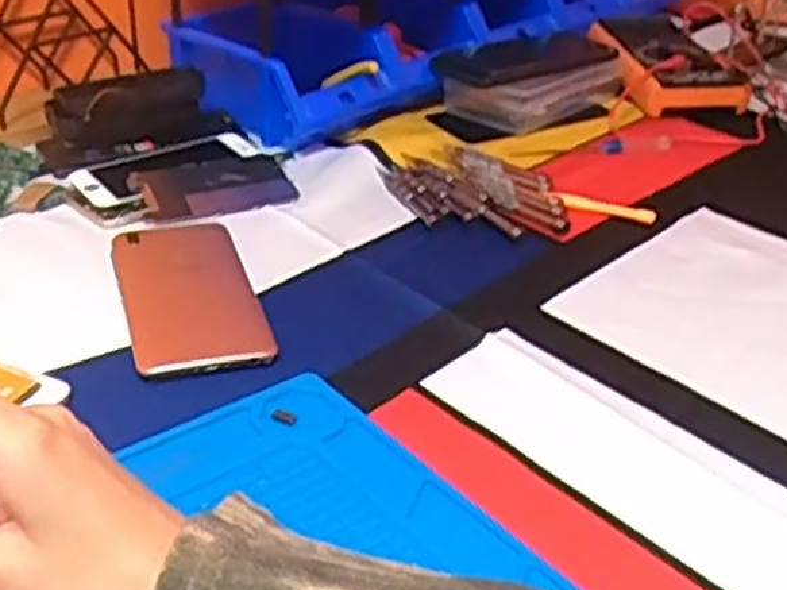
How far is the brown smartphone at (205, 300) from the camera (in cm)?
58.9
